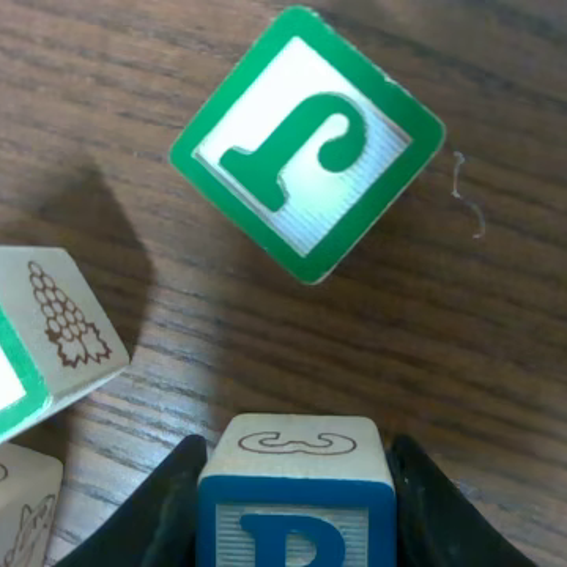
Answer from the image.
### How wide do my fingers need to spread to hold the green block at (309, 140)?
2.9 centimetres

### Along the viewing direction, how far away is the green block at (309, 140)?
7.3 centimetres

